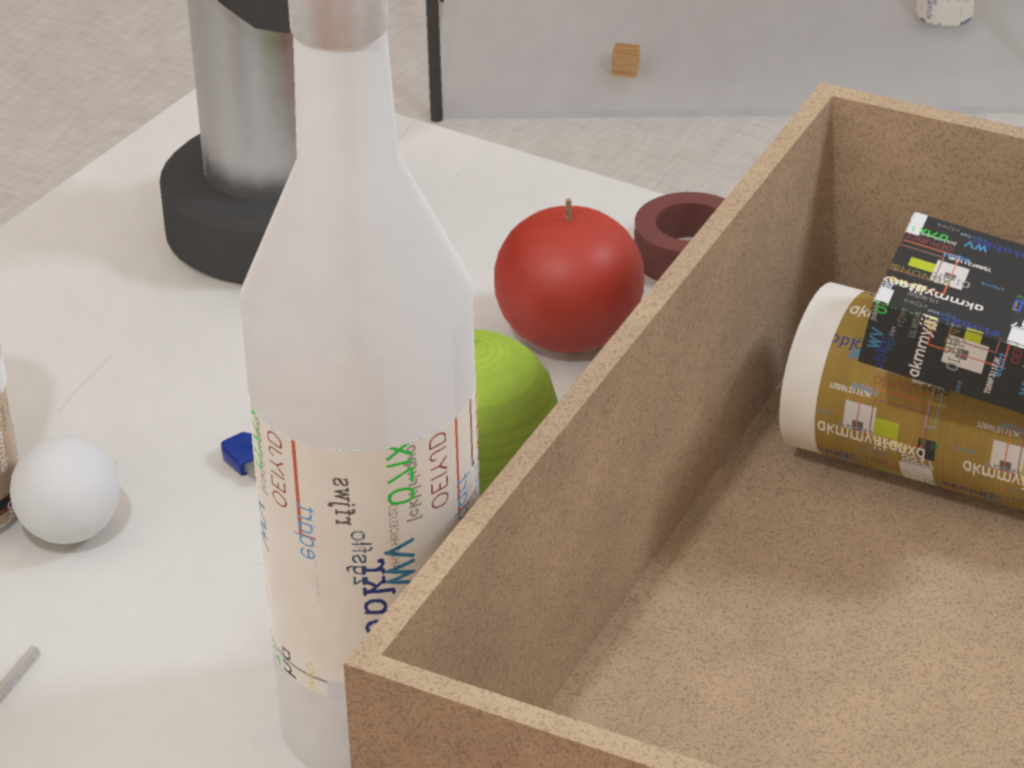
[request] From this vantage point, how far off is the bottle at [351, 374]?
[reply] It's 841 millimetres away.
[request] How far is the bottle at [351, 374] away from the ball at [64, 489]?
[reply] Somewhere around 232 millimetres.
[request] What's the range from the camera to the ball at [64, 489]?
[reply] It's about 1033 millimetres away.
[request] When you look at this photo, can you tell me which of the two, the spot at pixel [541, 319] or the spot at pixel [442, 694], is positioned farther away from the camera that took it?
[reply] the spot at pixel [541, 319]
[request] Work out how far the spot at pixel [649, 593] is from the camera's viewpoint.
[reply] 1025 millimetres.
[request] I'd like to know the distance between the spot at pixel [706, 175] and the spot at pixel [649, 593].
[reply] About 1690 millimetres.
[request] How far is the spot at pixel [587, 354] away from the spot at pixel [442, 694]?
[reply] About 371 millimetres.
